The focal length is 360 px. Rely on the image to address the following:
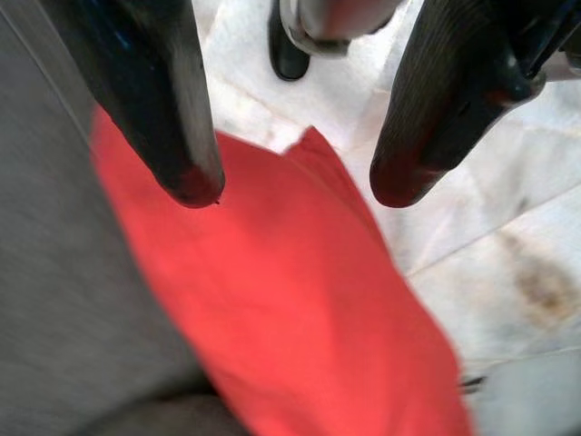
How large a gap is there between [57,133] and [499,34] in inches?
9.77

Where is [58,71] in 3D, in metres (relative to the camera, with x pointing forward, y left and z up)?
(0.244, 0.161, 0.101)

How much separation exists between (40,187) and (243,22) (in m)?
0.495

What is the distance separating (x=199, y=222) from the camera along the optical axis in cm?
14.8

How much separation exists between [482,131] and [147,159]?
6.4 cm

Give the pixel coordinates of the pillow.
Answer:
(290, 300)

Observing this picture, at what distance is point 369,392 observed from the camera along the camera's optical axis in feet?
0.549

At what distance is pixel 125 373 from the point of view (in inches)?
8.70

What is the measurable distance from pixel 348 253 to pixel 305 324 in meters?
0.045

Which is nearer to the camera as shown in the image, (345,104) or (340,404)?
(340,404)

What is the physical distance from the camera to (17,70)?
8.67 inches

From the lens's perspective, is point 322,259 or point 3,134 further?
point 3,134

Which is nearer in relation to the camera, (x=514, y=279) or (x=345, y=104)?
(x=345, y=104)

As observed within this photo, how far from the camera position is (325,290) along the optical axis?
0.540ft

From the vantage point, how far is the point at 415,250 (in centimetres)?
69.8

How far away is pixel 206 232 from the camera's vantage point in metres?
0.149

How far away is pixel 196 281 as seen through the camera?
15.6cm

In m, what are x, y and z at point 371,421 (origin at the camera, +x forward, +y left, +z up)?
(0.166, -0.037, -0.095)
